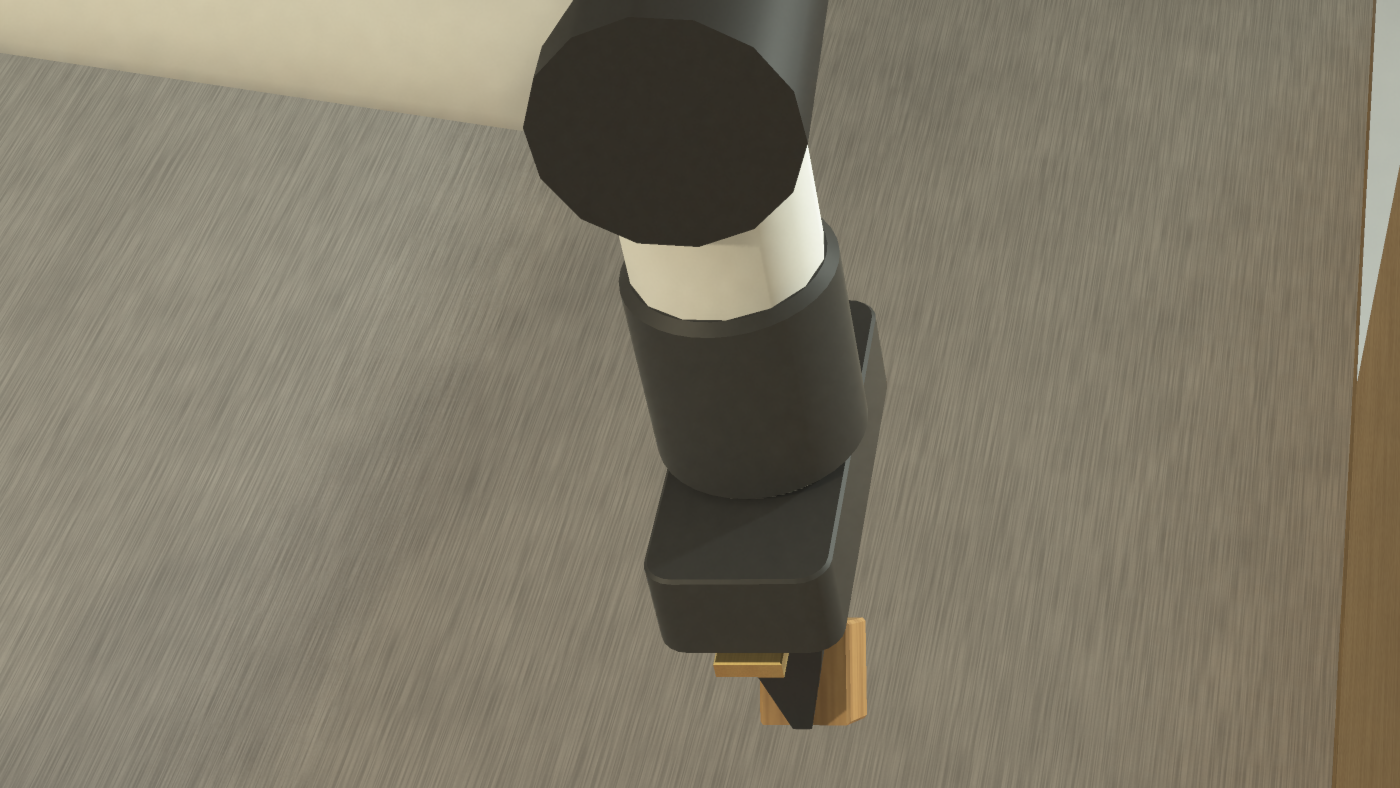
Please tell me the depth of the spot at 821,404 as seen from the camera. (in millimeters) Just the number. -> 788
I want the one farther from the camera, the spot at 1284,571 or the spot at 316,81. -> spot at 1284,571
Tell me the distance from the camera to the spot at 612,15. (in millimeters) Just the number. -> 693
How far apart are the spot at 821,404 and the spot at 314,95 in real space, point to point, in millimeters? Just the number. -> 164
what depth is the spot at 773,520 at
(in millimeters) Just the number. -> 797
